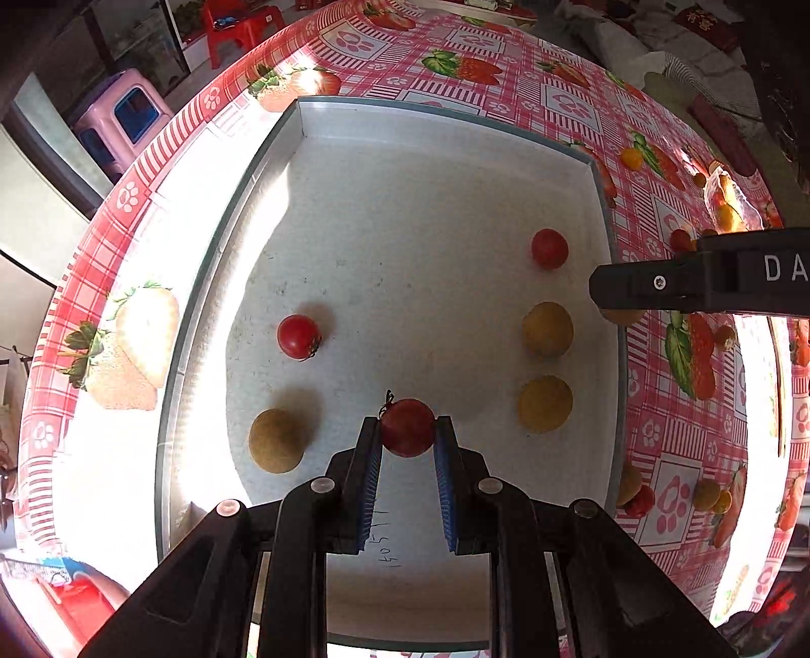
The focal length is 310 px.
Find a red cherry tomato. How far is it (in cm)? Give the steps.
Location: (407, 430)
Edges: (397, 455), (415, 398)
Size in pixels = sqrt((415 - 397)**2 + (455 - 398)**2) = 60 px
Real size ~ 2.3 cm
Depth = focal length * real size / size in pixels = 310 * 2.3 / 60 = 11.9 cm
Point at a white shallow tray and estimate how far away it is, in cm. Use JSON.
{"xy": [446, 109], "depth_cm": 15.8}
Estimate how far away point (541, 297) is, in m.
0.165
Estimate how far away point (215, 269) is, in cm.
14.1
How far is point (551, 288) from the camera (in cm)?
16.7
